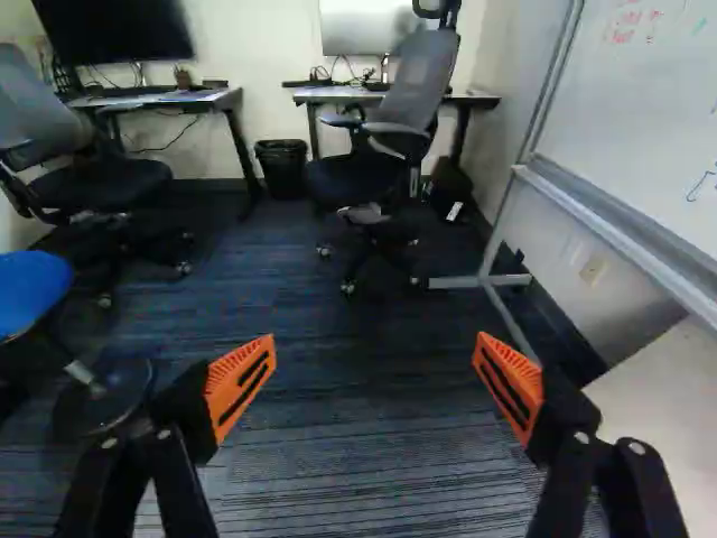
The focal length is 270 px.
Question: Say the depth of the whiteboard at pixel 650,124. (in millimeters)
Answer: 562 mm.

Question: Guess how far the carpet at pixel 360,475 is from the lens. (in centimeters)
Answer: 82.2 cm.

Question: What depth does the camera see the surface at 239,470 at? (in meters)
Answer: 0.826 m.

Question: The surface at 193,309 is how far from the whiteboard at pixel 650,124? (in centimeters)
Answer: 172.3 cm.

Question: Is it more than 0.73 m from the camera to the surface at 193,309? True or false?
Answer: True.

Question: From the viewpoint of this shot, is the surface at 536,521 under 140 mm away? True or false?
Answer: True.

